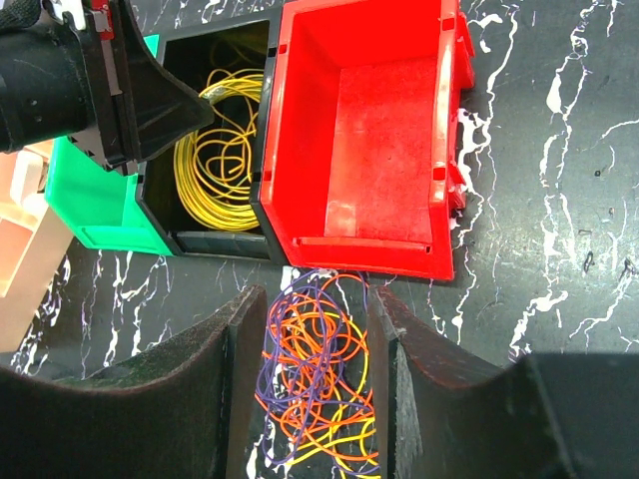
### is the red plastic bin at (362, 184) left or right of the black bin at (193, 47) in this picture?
right

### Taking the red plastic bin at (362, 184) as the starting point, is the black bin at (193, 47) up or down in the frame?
up

